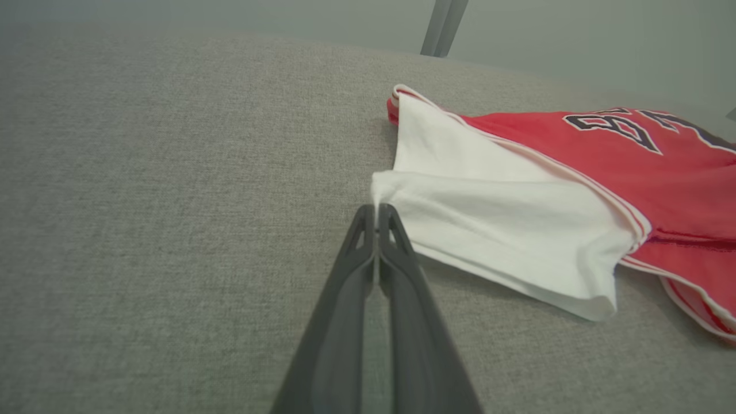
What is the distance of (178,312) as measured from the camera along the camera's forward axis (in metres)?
0.103

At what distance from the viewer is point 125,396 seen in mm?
86

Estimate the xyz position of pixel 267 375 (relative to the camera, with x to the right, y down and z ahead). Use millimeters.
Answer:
(-35, 62, 96)

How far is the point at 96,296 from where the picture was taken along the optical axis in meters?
0.101

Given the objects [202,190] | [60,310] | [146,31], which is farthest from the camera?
[146,31]

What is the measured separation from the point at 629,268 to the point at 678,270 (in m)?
0.023

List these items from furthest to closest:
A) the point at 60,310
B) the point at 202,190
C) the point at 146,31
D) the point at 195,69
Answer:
the point at 146,31 > the point at 195,69 > the point at 202,190 > the point at 60,310

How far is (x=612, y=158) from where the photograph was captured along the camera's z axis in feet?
0.607

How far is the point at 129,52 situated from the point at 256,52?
0.095 metres

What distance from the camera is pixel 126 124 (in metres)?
0.156

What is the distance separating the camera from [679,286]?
0.139 metres

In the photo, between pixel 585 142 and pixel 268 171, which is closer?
pixel 268 171

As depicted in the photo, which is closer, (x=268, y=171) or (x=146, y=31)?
(x=268, y=171)

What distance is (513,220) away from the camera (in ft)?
0.434

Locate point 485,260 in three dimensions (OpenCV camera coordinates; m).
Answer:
(0.053, 0.028, 0.126)

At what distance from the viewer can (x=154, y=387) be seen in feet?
0.290

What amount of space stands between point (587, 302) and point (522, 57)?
0.678 m

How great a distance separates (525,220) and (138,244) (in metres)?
0.173

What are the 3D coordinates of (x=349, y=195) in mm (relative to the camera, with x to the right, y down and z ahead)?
(-10, -1, 148)

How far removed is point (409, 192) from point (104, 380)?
12.8cm

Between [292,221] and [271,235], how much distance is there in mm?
12

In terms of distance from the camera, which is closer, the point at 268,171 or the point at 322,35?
the point at 268,171

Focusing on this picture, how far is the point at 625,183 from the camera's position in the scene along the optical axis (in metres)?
0.168
